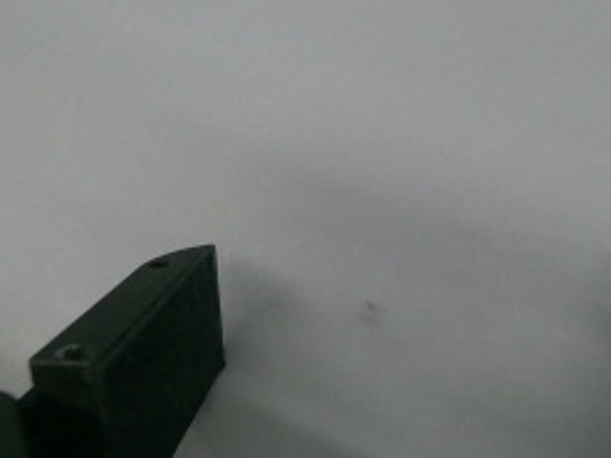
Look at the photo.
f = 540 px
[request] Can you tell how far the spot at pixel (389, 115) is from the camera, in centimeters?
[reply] approximately 12.9 cm
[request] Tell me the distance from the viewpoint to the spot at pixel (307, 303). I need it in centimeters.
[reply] approximately 10.7 cm
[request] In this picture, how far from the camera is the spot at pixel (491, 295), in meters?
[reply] approximately 0.103 m
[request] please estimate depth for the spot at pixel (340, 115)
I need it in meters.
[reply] approximately 0.130 m
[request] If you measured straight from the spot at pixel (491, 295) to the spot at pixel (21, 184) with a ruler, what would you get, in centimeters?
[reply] approximately 10.5 cm
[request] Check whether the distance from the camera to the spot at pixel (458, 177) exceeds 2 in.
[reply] yes
